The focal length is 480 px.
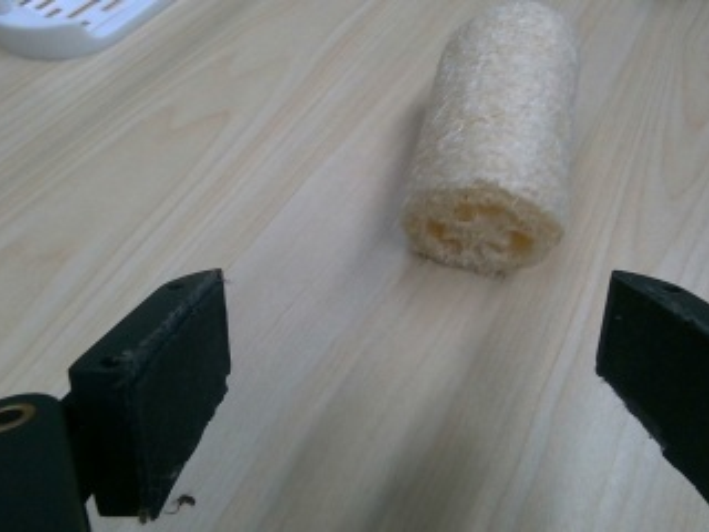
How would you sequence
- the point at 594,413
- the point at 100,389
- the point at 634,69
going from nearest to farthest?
the point at 100,389, the point at 594,413, the point at 634,69

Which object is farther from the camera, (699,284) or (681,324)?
(699,284)

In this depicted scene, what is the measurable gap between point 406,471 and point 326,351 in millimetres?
41

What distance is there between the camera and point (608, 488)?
0.13m

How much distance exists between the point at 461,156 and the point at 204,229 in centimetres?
9.3

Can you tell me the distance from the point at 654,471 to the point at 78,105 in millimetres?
242

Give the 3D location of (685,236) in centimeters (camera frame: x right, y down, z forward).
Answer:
(11.9, -1.1, 16.7)

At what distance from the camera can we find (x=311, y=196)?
0.579 ft

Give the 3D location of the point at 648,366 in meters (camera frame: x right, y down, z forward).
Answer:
(0.050, 0.017, 0.079)

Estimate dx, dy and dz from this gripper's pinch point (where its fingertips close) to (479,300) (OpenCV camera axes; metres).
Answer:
(0.027, 0.004, 0.041)

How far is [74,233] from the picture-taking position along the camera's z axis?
6.64 inches

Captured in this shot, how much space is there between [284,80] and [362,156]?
0.179 feet

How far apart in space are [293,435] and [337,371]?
0.072 ft

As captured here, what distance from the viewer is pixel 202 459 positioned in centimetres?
13.1

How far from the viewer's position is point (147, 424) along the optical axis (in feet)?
0.22

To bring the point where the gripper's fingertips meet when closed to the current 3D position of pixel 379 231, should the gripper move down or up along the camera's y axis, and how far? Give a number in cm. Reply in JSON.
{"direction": "up", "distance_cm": 2.0}

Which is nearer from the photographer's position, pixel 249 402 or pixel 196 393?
pixel 196 393

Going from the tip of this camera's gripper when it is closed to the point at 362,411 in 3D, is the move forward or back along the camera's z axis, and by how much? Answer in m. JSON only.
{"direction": "forward", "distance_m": 0.025}

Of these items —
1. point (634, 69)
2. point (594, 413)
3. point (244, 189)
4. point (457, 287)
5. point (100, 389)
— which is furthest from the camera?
point (634, 69)

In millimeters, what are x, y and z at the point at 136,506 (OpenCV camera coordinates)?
(-30, 33, 67)

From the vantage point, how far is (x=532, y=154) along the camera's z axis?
12.5cm

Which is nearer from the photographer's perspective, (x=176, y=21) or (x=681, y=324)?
(x=681, y=324)

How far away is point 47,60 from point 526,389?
0.24 metres

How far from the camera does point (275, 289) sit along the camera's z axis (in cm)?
15.7

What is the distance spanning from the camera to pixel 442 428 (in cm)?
13.5

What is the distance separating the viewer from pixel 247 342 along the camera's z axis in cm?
14.8

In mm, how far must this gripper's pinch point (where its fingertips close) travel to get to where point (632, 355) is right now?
47
